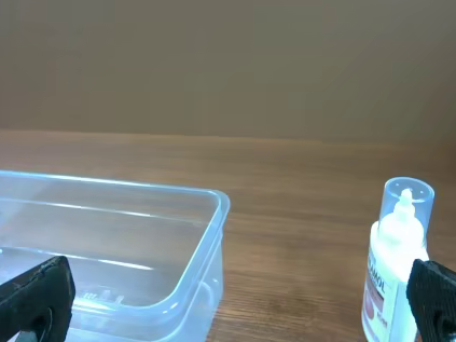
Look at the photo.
The bottle @ x=400, y=228 lies to the gripper's right.
The remaining forward travel before the fingers are even with the bottle @ x=400, y=228 is 11.0 cm.
